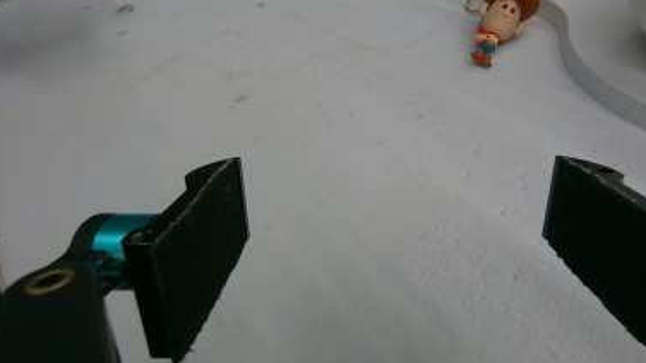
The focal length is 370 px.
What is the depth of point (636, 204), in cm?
7.2
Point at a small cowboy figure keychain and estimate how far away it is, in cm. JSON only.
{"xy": [511, 4], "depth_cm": 26.4}
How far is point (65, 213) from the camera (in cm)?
21.4
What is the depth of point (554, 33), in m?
0.277
